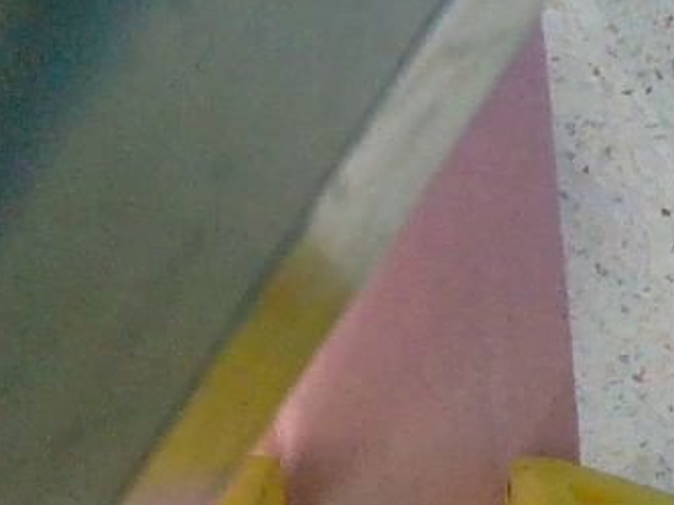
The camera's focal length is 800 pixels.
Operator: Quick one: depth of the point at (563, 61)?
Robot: approx. 17.8 centimeters
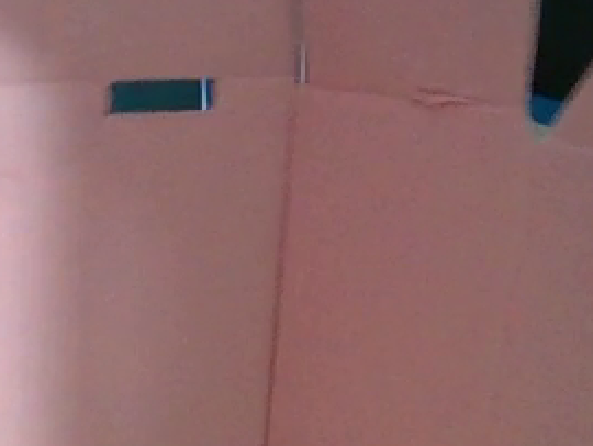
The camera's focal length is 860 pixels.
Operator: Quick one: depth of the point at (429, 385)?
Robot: approx. 14.1 centimeters
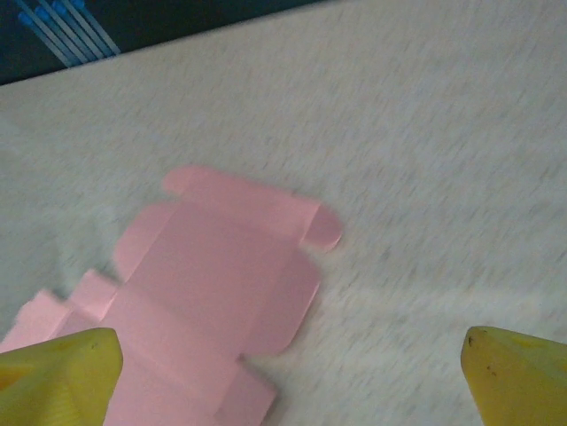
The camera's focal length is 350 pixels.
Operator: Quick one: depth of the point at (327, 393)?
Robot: approx. 23.3 centimeters
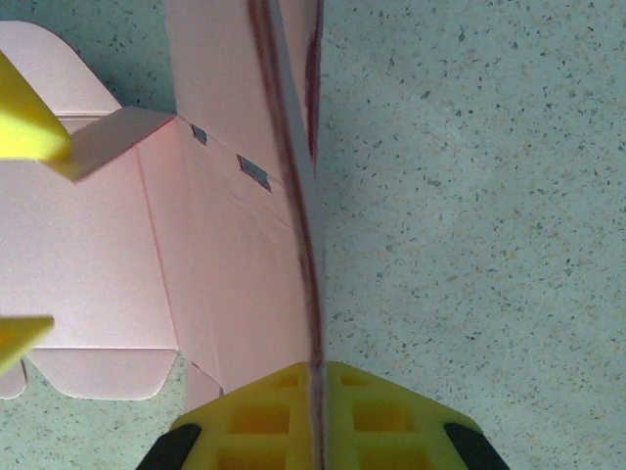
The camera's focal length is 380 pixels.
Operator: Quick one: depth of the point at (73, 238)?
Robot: approx. 21.5 centimeters
